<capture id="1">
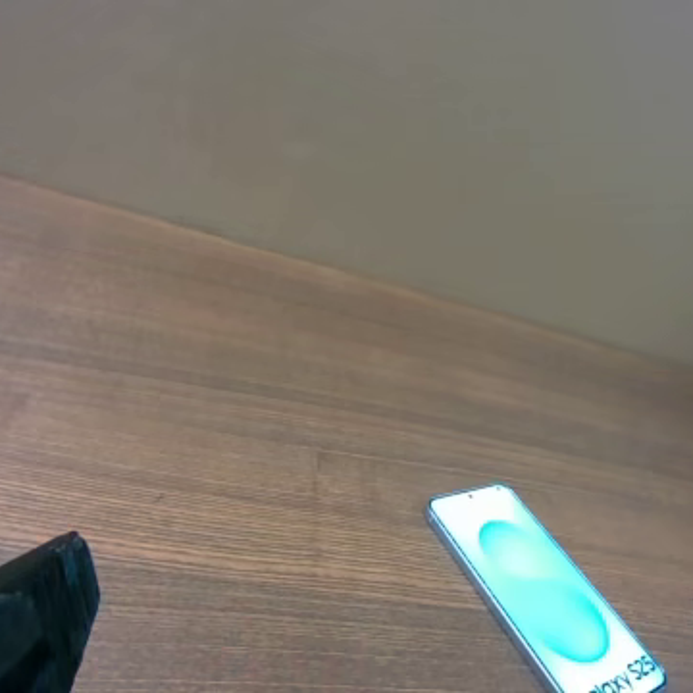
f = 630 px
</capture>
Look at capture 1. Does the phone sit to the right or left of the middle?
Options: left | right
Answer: right
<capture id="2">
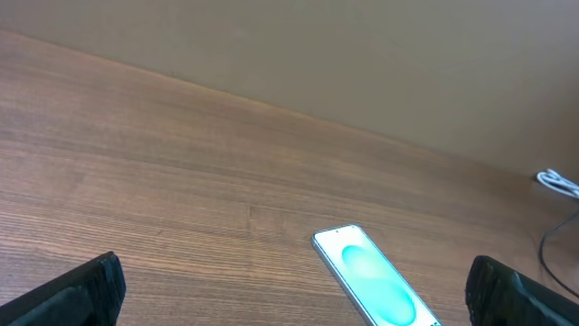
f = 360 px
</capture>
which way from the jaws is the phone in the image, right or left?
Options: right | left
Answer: right
